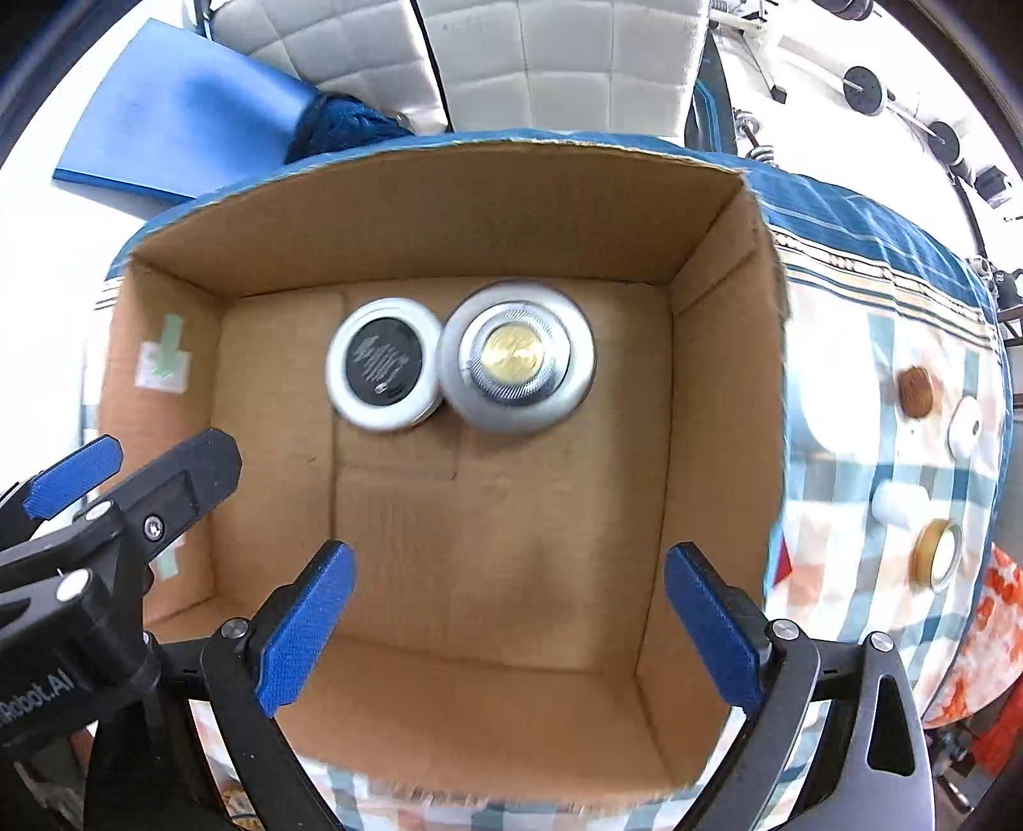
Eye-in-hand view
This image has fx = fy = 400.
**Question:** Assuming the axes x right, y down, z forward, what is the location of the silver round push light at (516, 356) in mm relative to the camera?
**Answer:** 4, -33, 163

